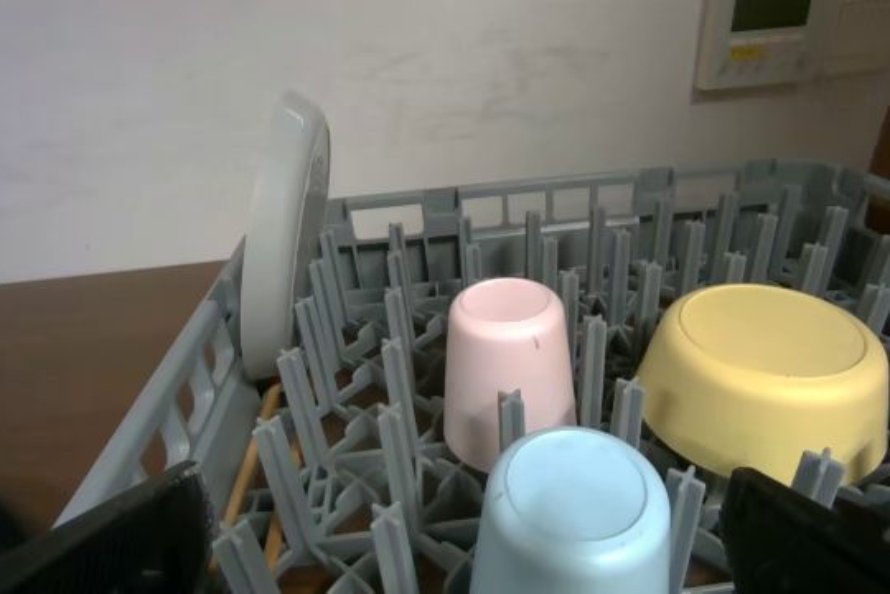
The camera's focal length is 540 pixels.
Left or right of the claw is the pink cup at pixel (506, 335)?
Right

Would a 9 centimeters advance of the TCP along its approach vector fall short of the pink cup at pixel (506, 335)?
Yes

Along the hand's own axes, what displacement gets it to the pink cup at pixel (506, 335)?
1.9 centimeters right, 5.1 centimeters down, 15.0 centimeters forward

